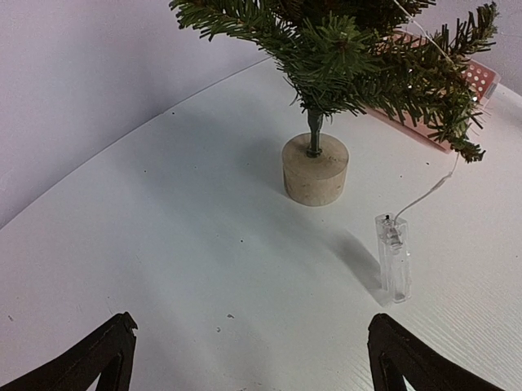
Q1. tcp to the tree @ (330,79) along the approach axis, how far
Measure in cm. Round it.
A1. 12 cm

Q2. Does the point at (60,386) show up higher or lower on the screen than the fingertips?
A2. lower

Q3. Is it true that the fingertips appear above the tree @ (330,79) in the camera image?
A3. no

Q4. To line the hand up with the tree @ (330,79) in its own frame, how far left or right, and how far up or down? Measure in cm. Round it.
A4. 5 cm right, then 8 cm up

